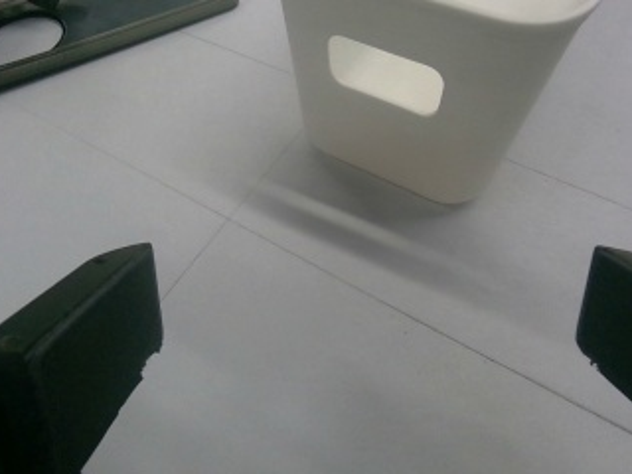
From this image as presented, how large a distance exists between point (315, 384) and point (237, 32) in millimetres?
207

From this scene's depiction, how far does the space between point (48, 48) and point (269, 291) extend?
21.2 cm

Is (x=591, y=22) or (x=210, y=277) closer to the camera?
(x=210, y=277)

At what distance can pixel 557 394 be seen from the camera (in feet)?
0.50

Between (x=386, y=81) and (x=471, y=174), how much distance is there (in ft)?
0.28

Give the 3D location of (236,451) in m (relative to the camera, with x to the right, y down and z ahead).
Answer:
(-0.027, 0.074, 0.148)

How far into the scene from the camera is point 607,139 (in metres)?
0.21

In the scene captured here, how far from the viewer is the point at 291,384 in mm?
158

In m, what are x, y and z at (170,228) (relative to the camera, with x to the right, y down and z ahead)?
(-0.064, -0.004, 0.193)

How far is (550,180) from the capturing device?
0.20 m

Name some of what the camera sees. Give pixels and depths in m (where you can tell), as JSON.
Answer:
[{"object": "plate", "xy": [107, 24], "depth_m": 0.264}, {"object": "white bin", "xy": [423, 97]}]

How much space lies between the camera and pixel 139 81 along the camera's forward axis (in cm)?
24.0

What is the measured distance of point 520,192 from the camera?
0.19 metres

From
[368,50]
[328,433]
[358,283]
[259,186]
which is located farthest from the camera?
[368,50]

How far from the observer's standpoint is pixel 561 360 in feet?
0.51

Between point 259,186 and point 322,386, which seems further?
point 259,186

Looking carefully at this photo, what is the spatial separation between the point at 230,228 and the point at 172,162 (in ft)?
0.16

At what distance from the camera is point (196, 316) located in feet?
0.56
